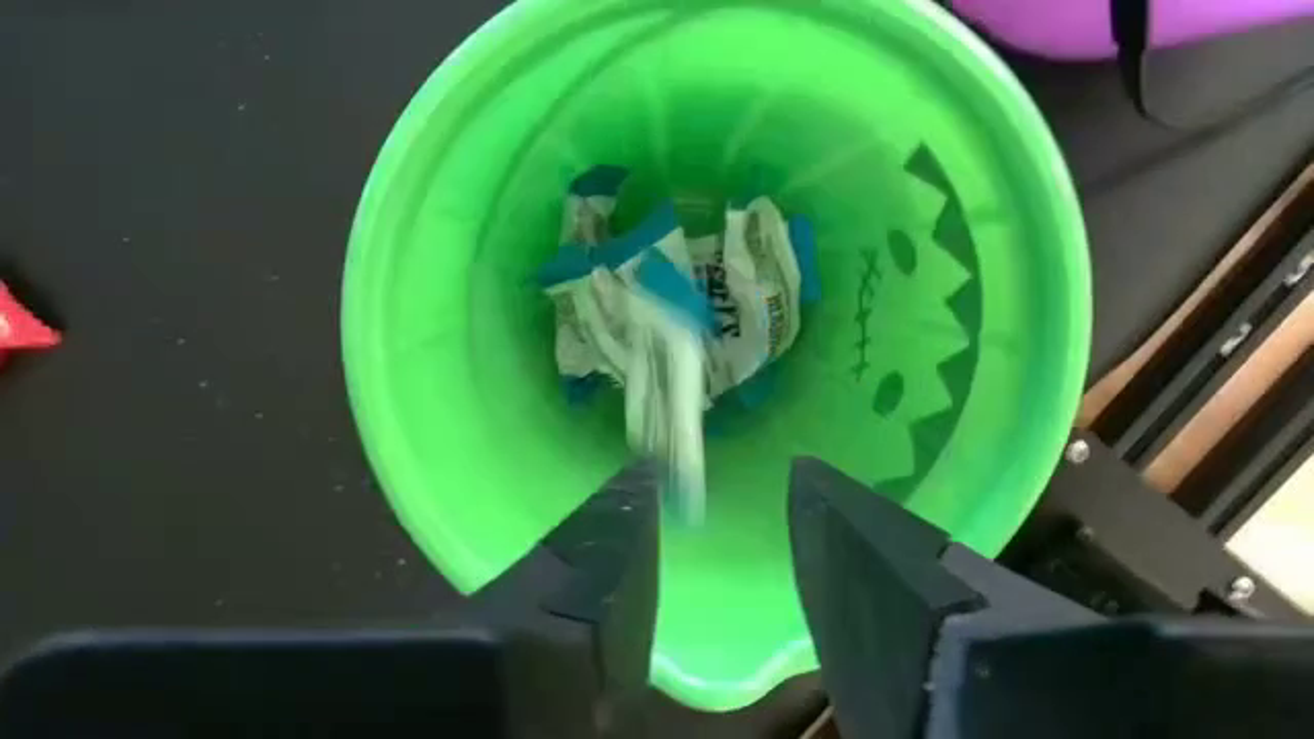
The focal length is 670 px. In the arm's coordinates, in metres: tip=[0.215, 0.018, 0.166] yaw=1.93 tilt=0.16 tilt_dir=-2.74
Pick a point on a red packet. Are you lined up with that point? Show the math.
Red packet: pixel (25, 335)
Where the gripper would land: (698, 333)
Gap right in the image ≈ -0.269 m
Gap up in the image ≈ 0.001 m
Image right, in the arm's axes = (cos(yaw), sin(yaw)) = (cos(1.93), sin(1.93)) = (-0.352, 0.936)
Image up, in the arm's axes = (-sin(yaw), cos(yaw)) = (-0.936, -0.352)
Move = gap right * image right + gap up * image up = -0.269 * (-0.352, 0.936) + 0.001 * (-0.936, -0.352) = (0.094, -0.252) m
Target = tip + move = (0.215, 0.018) + (0.094, -0.252) = (0.309, -0.234) m
Length of the move = sqrt(0.094^2 + (-0.252)^2) = 0.269 m
Lined up (within 0.02 m)? 0.269 >= 0.02, so no
